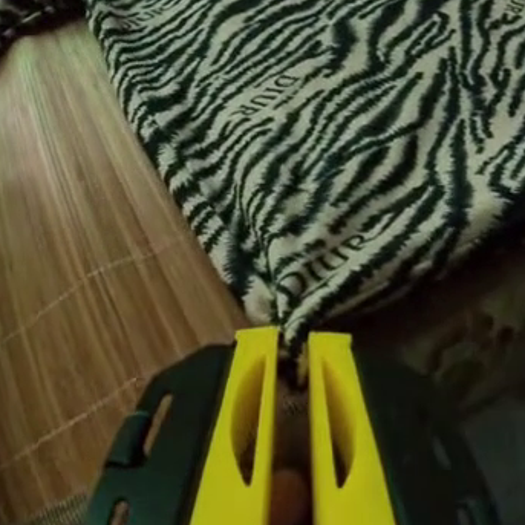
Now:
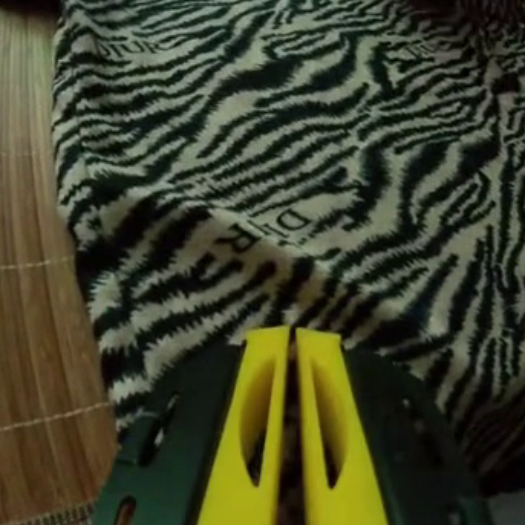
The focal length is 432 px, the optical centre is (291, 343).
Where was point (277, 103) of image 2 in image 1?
[260, 15]
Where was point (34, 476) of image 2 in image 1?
[140, 267]
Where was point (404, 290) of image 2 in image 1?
[377, 103]
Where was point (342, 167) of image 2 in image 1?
[317, 40]
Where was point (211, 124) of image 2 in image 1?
[215, 43]
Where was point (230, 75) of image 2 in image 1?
[220, 9]
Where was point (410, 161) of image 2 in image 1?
[373, 21]
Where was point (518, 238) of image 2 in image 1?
[480, 48]
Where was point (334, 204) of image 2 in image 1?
[315, 64]
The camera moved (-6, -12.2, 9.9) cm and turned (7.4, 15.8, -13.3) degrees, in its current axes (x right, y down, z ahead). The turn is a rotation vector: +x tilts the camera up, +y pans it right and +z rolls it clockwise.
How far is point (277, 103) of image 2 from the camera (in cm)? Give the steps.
Same point in image 1: (260, 15)
Lens distortion: too large to triangulate
Depth by eye ≈ 34.4 cm
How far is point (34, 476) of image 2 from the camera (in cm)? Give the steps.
Same point in image 1: (140, 267)
Lens distortion: too large to triangulate
Depth by eye ≈ 19.0 cm
